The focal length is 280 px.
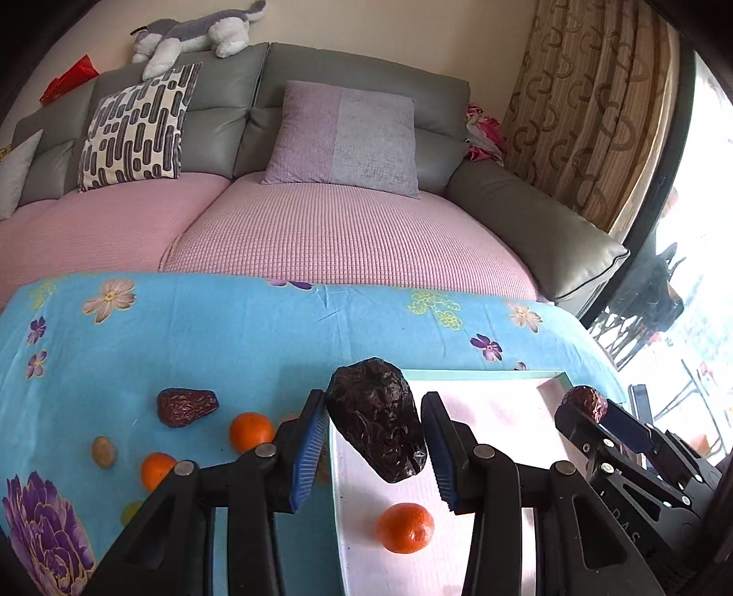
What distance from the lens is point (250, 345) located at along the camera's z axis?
26.2 centimetres

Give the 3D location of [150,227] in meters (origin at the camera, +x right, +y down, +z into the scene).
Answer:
(-0.415, -0.180, 0.386)

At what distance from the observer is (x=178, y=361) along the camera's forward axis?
0.22m

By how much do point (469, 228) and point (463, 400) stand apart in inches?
19.10

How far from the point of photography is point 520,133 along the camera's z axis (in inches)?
38.20

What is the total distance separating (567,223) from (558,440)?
0.55 m

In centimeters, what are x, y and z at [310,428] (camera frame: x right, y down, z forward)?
(-2.0, 3.5, 8.9)

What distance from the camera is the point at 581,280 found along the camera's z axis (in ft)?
1.66

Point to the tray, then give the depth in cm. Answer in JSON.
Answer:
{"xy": [486, 373], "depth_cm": 27.0}

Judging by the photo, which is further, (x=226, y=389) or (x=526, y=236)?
(x=526, y=236)

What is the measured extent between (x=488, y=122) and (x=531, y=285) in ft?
2.83

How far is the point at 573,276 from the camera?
19.98 inches

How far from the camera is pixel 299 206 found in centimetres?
50.7

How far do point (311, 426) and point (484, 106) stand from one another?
152.9 cm

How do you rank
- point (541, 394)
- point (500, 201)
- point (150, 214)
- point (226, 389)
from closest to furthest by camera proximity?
point (226, 389) < point (541, 394) < point (150, 214) < point (500, 201)

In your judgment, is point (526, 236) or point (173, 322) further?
point (526, 236)

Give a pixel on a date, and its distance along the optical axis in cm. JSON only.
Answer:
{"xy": [374, 423], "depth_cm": 10.3}

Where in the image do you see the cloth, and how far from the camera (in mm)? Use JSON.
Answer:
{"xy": [205, 329], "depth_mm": 258}

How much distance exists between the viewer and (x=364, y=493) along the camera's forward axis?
0.611ft

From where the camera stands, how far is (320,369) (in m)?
0.27
